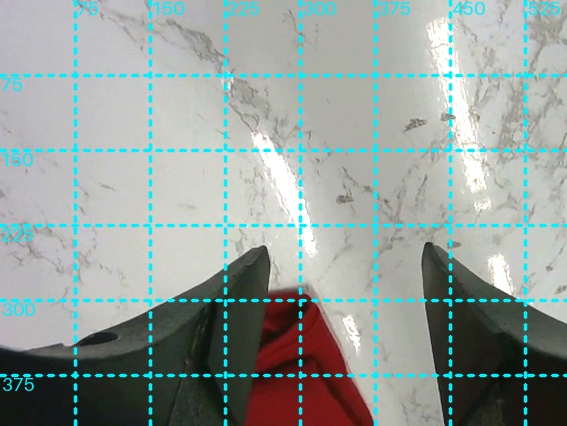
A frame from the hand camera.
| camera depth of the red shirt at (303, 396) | 29.7 centimetres. |
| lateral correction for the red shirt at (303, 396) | Left. |
